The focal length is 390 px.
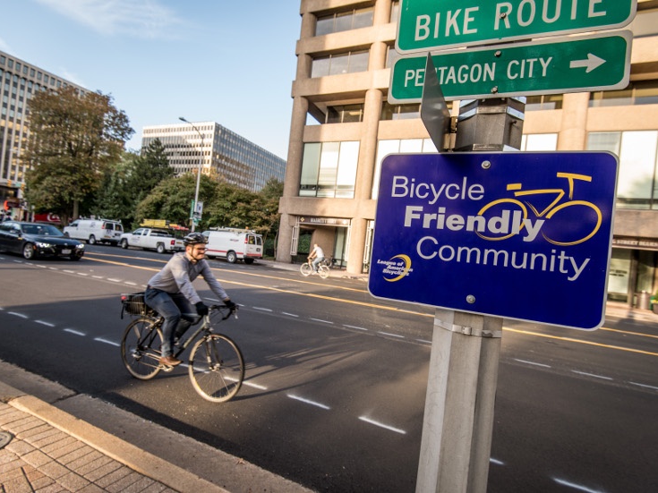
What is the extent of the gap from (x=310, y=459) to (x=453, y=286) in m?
2.45

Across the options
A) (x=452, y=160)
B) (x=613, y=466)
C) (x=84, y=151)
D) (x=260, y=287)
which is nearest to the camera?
(x=452, y=160)

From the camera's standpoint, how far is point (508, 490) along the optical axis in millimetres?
3031

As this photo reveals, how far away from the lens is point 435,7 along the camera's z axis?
74.1 inches

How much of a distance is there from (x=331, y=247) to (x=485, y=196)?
94.1 ft

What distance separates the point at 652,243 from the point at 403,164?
23.0m

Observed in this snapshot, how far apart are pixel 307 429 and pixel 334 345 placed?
3056 mm

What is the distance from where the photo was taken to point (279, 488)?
274 centimetres

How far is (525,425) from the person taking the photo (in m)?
4.17

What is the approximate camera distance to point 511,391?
5172 mm

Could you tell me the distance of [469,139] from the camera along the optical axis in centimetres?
168

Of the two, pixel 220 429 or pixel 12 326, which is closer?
pixel 220 429

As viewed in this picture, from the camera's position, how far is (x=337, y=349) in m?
6.62

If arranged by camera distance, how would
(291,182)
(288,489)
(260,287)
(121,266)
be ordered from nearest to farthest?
(288,489) < (260,287) < (121,266) < (291,182)

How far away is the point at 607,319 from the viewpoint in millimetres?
14598

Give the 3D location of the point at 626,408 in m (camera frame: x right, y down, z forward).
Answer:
(3.81, 2.08, 4.92)

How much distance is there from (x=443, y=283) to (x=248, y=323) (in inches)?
268

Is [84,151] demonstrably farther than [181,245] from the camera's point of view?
Yes

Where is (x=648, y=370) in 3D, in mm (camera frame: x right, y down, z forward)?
(5694, 2215, 6826)

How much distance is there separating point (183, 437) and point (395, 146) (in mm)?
23794

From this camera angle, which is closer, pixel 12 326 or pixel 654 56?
pixel 12 326

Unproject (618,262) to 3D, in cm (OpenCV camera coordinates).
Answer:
(1580, 88, 2096)

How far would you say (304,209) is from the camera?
2759 cm
